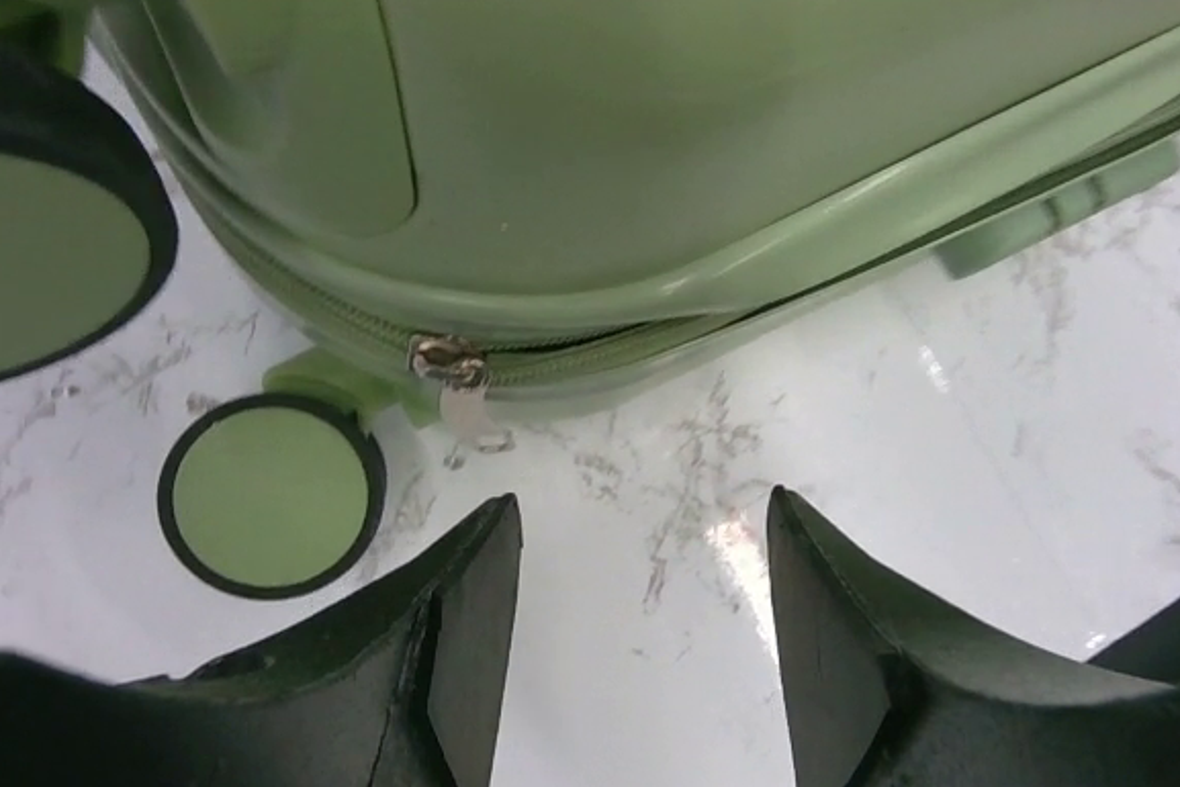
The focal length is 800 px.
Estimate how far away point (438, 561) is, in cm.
10.9
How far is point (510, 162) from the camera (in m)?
0.108
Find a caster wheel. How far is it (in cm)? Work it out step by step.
Location: (275, 481)
Endpoints: (271, 395), (271, 597)
Apparent size = 597 - 395 = 202 px
Actual size: about 5.6 cm
Depth = focal length * actual size / apparent size = 800 * 5.6 / 202 = 22.2 cm
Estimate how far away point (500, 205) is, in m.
0.116
